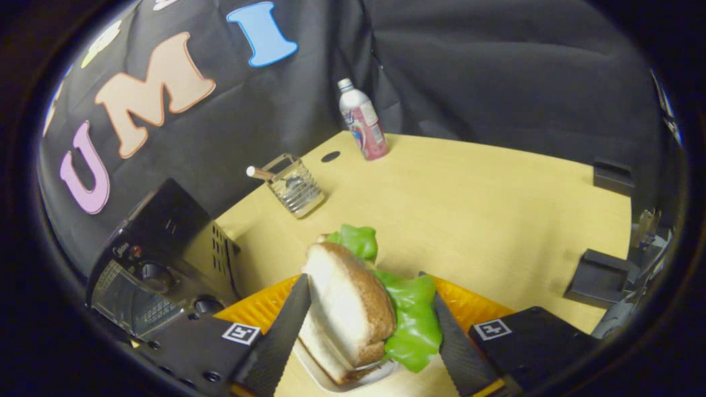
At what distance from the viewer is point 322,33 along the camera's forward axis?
54.8 centimetres

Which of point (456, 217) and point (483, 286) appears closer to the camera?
point (483, 286)

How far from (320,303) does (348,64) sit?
84.9cm

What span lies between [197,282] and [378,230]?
23.2 centimetres

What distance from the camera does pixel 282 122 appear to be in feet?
2.092

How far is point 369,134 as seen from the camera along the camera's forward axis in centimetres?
41.4

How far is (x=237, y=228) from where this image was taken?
1.453ft

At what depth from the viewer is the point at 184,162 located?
0.501m

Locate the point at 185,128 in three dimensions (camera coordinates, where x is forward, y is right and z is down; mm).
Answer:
(466, -483, -221)

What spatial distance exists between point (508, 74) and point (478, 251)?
0.631 metres

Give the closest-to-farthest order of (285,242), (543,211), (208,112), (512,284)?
1. (512,284)
2. (543,211)
3. (285,242)
4. (208,112)

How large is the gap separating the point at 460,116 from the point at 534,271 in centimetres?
73.5

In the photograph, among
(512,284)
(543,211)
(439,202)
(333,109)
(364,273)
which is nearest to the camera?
(364,273)

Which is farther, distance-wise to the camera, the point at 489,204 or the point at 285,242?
the point at 285,242

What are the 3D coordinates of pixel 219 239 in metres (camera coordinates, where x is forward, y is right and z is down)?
(0.315, -0.222, 0.080)

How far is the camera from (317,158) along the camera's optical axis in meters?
0.587

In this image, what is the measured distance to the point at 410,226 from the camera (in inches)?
10.49

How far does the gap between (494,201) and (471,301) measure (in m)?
0.199

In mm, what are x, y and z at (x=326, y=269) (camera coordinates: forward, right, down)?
(117, -15, 46)

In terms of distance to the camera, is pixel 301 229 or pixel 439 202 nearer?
pixel 439 202

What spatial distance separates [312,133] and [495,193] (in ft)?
2.013

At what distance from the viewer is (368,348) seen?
78 mm

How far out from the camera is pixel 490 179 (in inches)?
10.79
